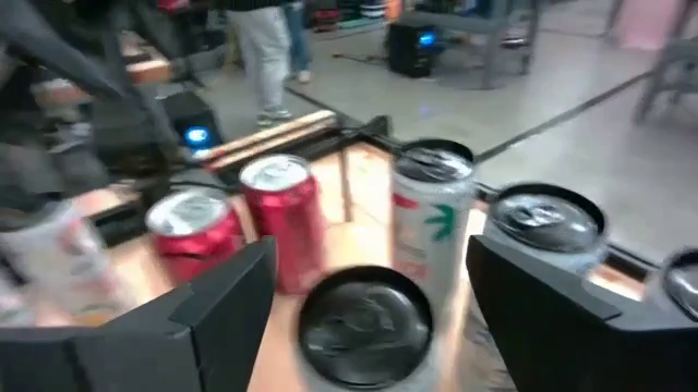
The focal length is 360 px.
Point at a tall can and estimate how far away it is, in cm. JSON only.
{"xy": [434, 162], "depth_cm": 22.5}
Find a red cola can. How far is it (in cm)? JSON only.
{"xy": [279, 183], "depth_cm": 27.8}
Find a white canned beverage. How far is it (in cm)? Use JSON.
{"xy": [51, 244], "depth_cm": 29.4}
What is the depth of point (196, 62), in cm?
374.6
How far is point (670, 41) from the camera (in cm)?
224.0
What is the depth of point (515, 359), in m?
0.083
